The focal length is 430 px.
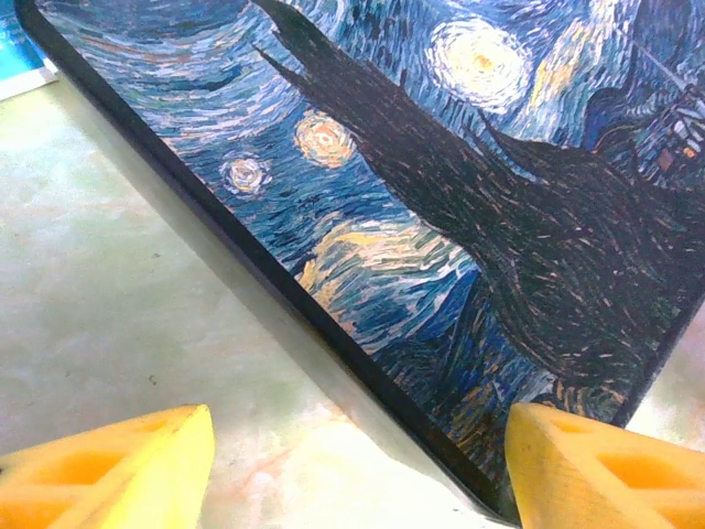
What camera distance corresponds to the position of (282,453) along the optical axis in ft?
0.53

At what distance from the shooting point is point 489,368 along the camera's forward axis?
0.314ft

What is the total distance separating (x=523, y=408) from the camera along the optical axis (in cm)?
8.6

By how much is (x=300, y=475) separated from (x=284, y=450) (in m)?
0.01

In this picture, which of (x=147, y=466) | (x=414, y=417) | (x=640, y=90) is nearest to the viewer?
(x=147, y=466)

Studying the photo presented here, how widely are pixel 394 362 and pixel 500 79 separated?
0.09 metres

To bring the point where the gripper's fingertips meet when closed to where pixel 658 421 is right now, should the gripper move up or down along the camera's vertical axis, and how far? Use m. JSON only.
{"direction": "down", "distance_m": 0.043}

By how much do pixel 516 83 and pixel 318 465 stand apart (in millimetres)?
148

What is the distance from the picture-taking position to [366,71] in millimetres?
115

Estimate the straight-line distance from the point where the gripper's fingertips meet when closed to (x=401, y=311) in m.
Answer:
0.02

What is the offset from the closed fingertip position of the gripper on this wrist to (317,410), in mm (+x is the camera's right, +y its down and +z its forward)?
(-15, 28, 74)

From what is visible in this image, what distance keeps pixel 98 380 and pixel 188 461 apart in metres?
0.10

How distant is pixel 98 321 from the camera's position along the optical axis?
163 mm

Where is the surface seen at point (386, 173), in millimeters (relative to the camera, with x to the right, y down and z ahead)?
(8, -22, 106)

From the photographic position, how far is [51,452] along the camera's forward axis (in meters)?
0.07

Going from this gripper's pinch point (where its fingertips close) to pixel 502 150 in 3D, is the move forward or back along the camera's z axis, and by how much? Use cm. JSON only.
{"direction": "forward", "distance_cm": 2.0}

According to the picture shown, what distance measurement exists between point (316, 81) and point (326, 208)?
0.04 metres

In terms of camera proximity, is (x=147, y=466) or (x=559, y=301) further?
(x=559, y=301)

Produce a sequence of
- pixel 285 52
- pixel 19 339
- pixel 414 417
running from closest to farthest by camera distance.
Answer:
pixel 414 417
pixel 285 52
pixel 19 339

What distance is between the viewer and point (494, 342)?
0.10 metres

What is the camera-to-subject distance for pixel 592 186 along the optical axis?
0.12 m

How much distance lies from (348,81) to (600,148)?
0.07m

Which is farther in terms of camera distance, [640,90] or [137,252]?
[137,252]

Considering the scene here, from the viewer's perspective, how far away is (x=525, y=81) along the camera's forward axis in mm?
126

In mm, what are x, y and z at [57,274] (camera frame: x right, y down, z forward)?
(-113, 4, 164)

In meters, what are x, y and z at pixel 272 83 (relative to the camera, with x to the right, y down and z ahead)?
(-0.020, -0.045, 0.108)

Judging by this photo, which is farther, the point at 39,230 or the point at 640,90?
the point at 39,230
